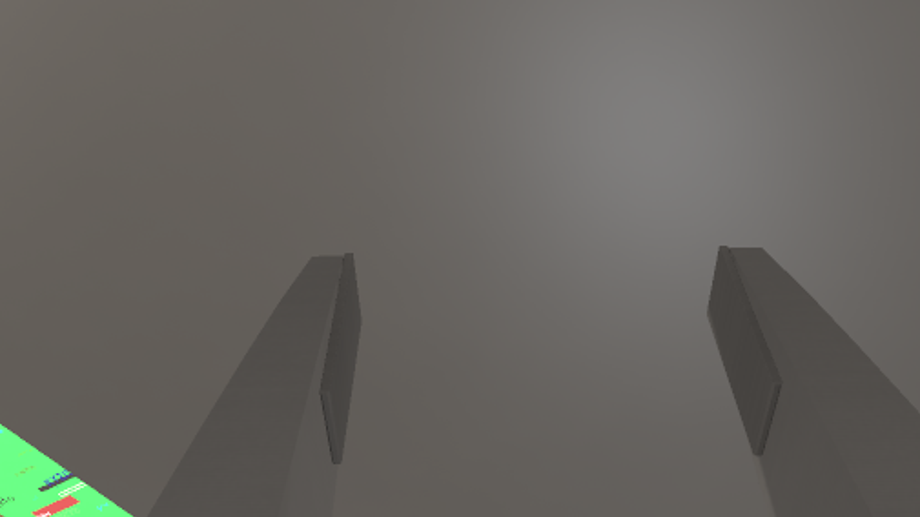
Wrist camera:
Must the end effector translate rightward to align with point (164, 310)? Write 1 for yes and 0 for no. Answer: 0
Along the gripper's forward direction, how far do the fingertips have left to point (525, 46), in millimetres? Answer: about 118mm
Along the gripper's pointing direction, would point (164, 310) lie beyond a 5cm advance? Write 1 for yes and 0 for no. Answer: 1
